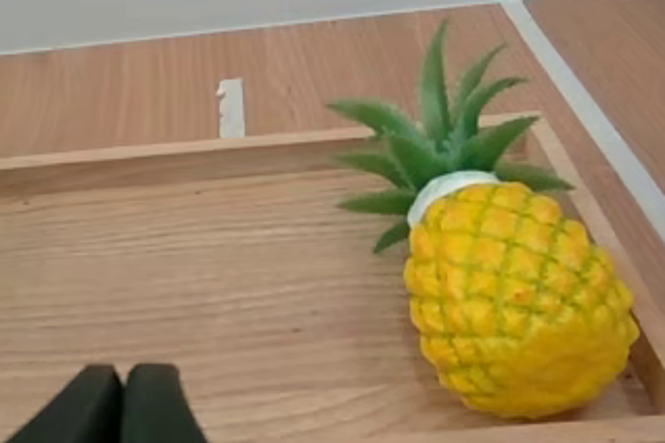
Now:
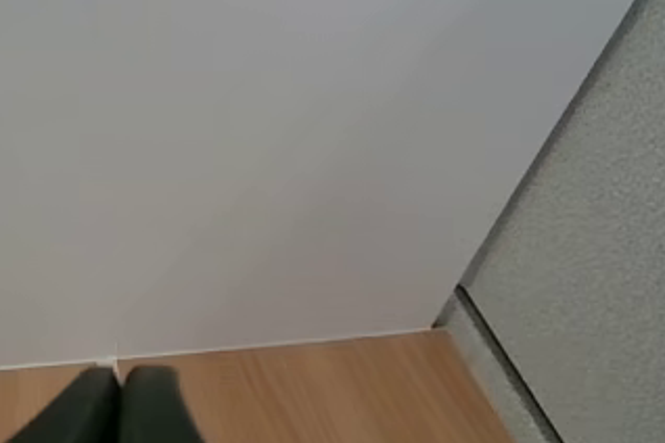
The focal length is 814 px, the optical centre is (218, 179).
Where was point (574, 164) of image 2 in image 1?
out of view
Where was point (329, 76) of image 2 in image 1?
out of view
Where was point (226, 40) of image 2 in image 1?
out of view
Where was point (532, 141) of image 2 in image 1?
out of view
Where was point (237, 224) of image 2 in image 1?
out of view
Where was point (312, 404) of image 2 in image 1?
out of view
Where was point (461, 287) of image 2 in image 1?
out of view
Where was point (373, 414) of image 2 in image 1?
out of view
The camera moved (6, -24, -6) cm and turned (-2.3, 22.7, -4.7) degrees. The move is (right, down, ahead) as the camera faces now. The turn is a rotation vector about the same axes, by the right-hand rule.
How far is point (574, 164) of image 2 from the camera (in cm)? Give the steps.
Same point in image 1: out of view, so can't triangulate
Estimated depth ≈ 50.6 cm
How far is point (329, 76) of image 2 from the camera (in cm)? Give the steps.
Same point in image 1: out of view, so can't triangulate
Estimated depth ≈ 42.9 cm
